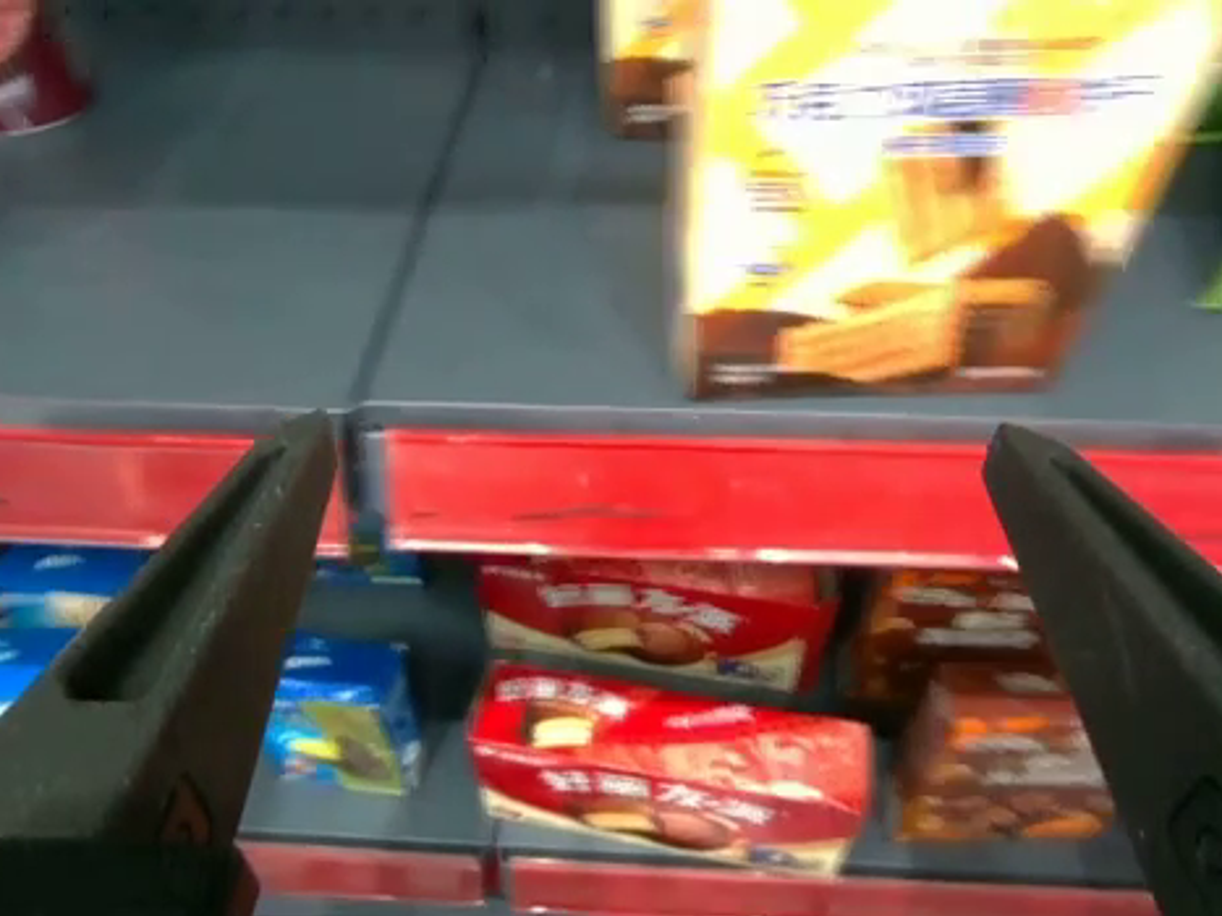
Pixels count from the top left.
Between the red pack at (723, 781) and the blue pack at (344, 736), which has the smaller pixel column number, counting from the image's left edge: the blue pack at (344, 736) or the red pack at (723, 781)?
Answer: the blue pack
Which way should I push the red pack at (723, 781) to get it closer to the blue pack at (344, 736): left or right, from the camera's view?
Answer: left
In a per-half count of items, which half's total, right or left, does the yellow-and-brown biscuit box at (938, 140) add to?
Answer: right
